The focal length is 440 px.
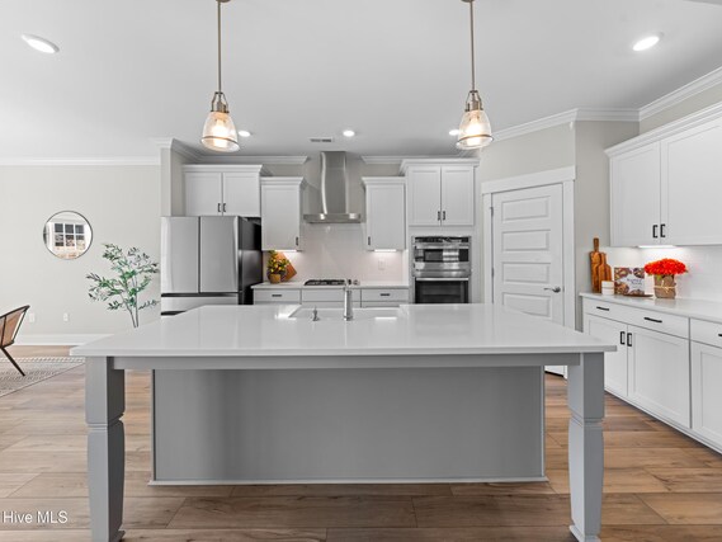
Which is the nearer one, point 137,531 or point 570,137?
point 137,531

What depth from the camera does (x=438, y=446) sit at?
2.36 m

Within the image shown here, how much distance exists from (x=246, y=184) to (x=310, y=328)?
3.64m

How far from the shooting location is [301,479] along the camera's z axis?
2.37 metres

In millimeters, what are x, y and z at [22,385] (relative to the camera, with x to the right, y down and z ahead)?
(-3249, 1095, 4195)

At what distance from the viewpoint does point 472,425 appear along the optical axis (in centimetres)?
235

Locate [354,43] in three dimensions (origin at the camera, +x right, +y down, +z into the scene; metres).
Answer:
(-0.04, -1.47, 2.85)

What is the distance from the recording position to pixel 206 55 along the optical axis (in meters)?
2.99

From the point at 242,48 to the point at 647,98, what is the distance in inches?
134

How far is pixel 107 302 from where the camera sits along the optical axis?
238 inches

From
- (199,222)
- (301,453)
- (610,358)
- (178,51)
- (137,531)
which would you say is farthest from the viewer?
(199,222)

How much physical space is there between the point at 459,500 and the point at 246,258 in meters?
3.61

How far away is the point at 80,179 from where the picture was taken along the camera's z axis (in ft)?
19.7

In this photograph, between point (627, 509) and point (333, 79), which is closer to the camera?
point (627, 509)

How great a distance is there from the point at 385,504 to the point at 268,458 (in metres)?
0.66

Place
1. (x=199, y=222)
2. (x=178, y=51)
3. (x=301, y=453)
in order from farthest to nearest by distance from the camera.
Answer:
(x=199, y=222) → (x=178, y=51) → (x=301, y=453)

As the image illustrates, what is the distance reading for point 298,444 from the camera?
2367 millimetres

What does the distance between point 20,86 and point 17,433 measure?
8.77 feet

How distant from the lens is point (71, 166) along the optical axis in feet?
19.7

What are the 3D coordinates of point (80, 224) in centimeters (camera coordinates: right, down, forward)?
(-387, -65, 604)

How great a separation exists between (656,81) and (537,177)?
1239 millimetres

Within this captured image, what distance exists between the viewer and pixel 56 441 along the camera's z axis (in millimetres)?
2932

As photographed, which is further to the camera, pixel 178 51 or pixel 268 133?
pixel 268 133
